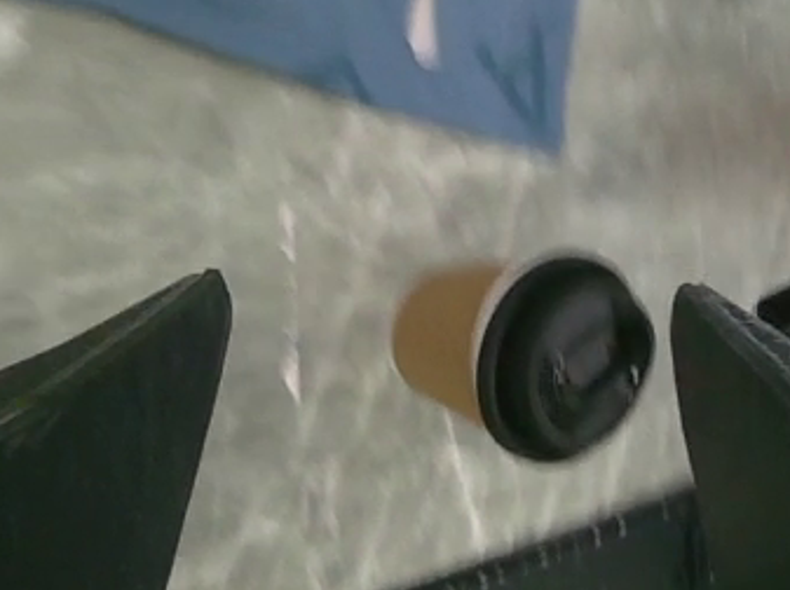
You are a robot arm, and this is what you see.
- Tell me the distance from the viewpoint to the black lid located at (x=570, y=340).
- That's 0.368 meters.
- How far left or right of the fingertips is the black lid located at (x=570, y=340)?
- Roughly 0.040 meters to the right for the black lid located at (x=570, y=340).
